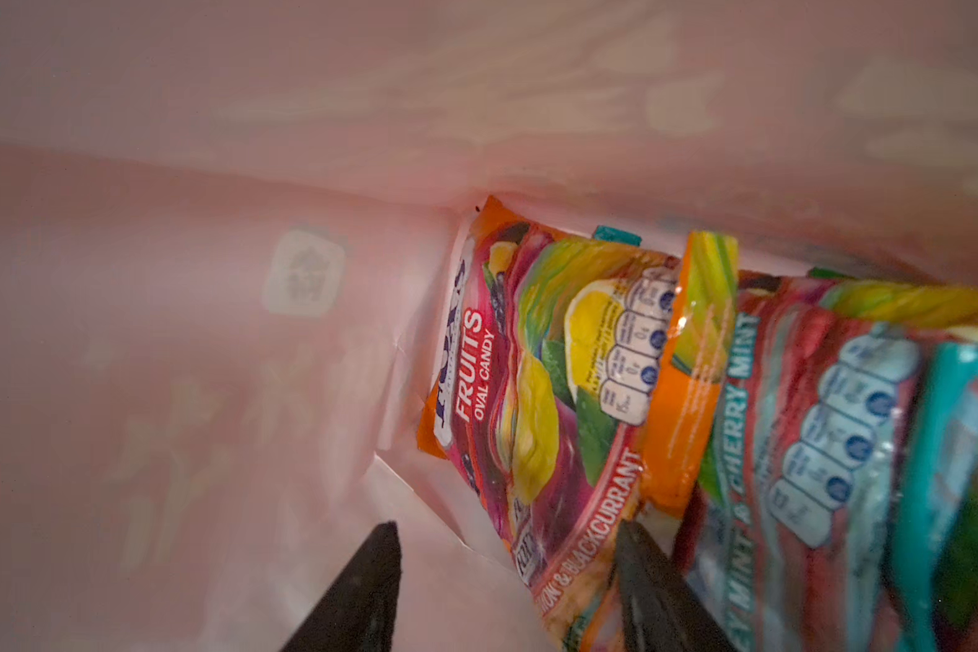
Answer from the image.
Prompt: Left or right: which lateral move takes the gripper toward the cherry mint packet at (x=801, y=423)?
Response: right

Prompt: Compared with the gripper, is the teal packet at (x=955, y=417) farther left?
Response: no

Prompt: Judging by the photo, is the orange packet at (x=497, y=372) more to the left or more to the right than the teal packet at (x=955, y=417)?
Response: left

Prompt: The teal packet at (x=955, y=417) doesn't move, so does the orange packet at (x=497, y=372) have to travel farther from the camera or closer to the camera to get to it?
Response: closer

Prompt: With the orange packet at (x=497, y=372) as the destination, does the cherry mint packet at (x=801, y=423) travel closer to the camera or farther from the camera?
Response: farther

Prompt: which way vertically in the image should the gripper go to move toward the teal packet at (x=955, y=417), down or up?
Response: up

